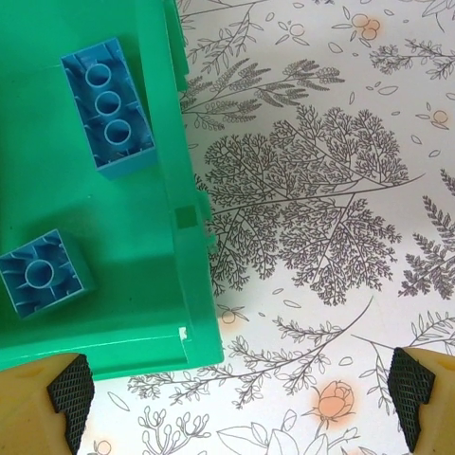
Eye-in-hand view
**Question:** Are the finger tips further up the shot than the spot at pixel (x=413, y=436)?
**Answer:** Yes.

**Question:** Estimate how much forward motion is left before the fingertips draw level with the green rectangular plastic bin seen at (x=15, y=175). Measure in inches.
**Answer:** 4.9 in.

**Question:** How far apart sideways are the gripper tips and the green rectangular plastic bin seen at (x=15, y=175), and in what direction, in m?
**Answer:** 0.120 m left.

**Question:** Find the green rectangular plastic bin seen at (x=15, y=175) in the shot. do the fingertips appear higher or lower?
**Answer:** Lower.

